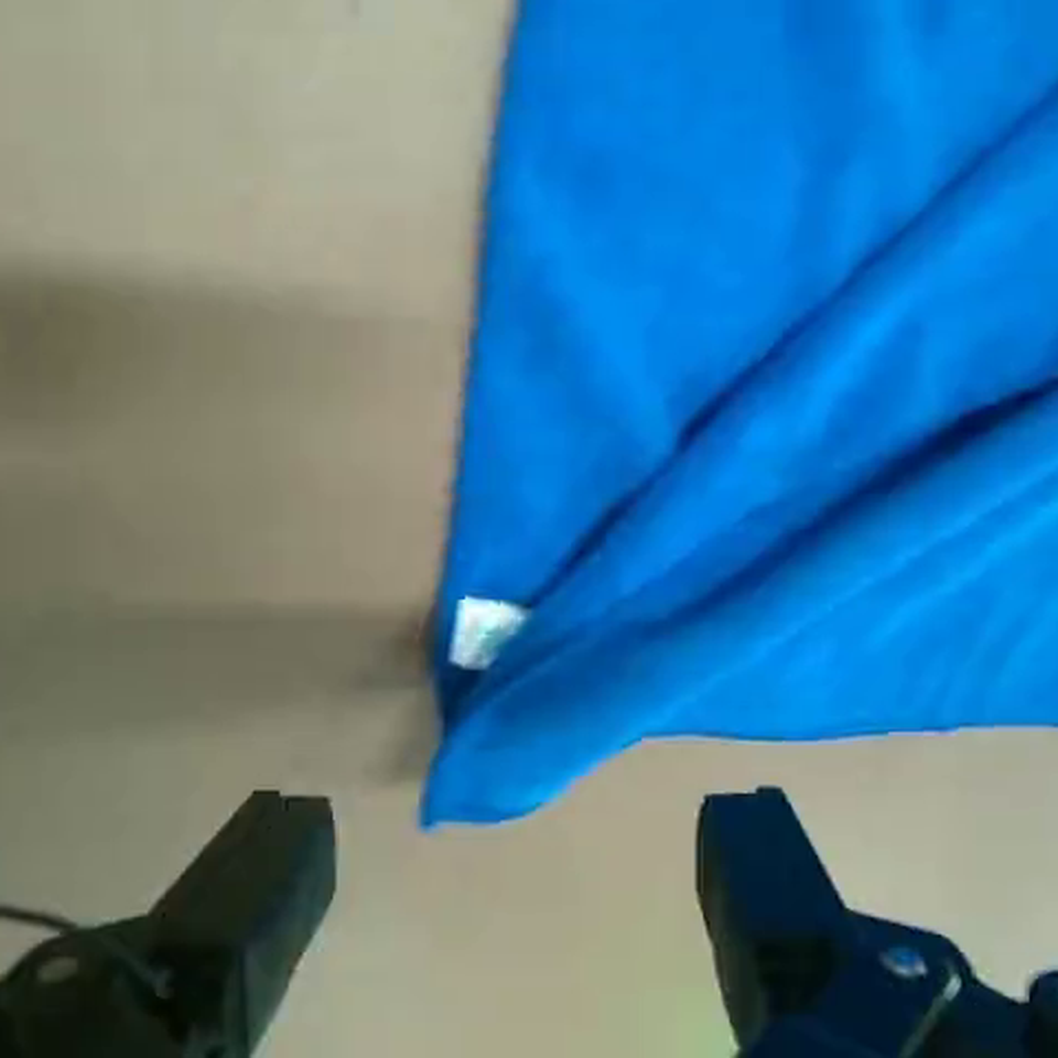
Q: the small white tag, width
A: ~0.8in
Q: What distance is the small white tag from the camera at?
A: ~10.5in
